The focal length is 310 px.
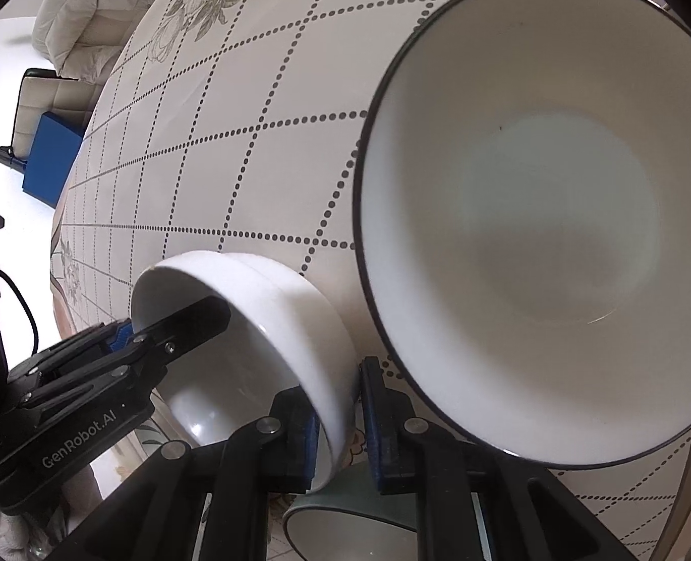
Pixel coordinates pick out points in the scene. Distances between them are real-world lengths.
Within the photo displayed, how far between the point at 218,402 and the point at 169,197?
0.139m

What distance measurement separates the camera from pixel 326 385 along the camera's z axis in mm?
88

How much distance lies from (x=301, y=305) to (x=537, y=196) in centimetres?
9.0

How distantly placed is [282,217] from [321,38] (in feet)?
0.295

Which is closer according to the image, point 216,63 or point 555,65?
point 555,65

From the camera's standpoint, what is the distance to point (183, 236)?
0.605 feet

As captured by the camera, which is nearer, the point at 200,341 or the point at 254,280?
the point at 254,280

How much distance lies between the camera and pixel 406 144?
61 millimetres

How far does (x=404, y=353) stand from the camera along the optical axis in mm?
65

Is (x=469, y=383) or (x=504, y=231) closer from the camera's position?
(x=469, y=383)

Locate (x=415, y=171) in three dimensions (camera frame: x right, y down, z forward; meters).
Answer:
(0.016, -0.025, 0.068)

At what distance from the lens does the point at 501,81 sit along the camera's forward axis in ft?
0.255

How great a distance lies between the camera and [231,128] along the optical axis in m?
0.145

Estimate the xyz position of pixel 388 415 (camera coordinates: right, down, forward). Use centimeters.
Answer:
(1.2, 3.8, 8.2)

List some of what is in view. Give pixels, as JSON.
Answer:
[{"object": "pale green bowl", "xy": [352, 534]}, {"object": "sofa", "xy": [89, 9]}]

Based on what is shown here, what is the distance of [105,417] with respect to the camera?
0.209ft

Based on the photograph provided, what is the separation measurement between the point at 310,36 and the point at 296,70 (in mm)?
20

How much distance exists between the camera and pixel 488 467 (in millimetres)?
60
